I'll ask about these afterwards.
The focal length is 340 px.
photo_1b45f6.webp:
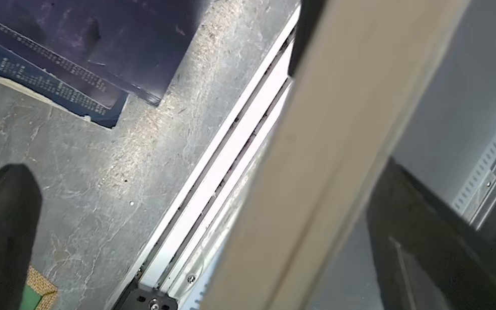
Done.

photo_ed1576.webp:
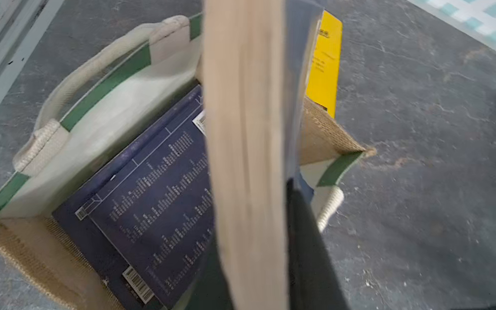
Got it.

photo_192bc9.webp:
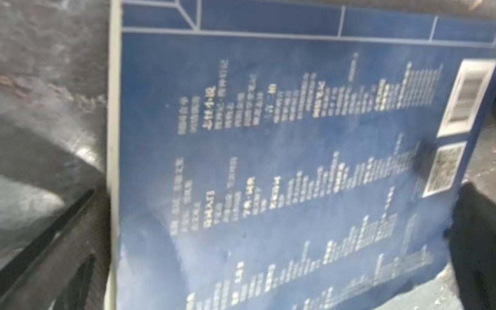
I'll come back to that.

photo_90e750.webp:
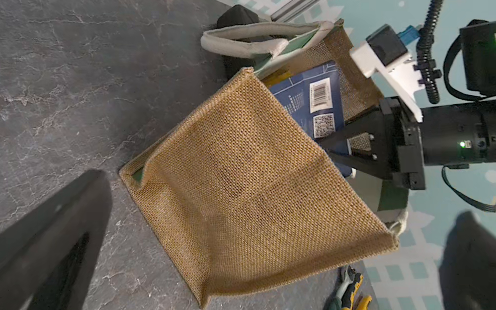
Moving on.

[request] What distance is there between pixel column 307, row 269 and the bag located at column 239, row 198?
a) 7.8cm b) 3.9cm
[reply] a
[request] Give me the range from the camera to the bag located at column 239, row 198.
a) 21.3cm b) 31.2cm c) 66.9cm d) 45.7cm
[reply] b
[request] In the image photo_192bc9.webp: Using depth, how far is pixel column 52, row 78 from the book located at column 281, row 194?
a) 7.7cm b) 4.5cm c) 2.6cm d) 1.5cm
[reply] a
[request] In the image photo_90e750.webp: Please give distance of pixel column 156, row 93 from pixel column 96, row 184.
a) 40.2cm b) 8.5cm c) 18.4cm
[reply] a
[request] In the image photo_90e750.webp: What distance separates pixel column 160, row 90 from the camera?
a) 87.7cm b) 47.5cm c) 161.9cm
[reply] b
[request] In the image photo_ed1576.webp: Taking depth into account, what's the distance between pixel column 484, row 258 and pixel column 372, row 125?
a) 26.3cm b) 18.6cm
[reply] a
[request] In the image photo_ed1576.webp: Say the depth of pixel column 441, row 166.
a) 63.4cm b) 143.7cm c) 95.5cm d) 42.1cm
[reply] a
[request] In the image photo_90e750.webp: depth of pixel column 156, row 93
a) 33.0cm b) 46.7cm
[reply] b
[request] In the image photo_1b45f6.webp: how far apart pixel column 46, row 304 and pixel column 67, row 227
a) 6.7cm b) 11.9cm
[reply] a
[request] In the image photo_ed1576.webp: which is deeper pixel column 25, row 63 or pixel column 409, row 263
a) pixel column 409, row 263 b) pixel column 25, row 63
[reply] a
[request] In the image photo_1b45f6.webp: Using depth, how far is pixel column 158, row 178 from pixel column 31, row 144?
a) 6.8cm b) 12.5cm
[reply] b
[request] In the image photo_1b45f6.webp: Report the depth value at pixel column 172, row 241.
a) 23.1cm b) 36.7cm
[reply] b
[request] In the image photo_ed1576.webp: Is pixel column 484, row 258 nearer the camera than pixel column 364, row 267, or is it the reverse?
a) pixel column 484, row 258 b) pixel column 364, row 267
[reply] b
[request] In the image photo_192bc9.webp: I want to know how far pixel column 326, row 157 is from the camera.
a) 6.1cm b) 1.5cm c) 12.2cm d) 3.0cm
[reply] c
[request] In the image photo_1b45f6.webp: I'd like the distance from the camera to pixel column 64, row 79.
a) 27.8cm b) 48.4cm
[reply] a
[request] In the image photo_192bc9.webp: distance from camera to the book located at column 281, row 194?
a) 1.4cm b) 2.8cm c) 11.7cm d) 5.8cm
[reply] c
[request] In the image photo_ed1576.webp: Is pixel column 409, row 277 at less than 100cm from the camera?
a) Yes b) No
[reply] a
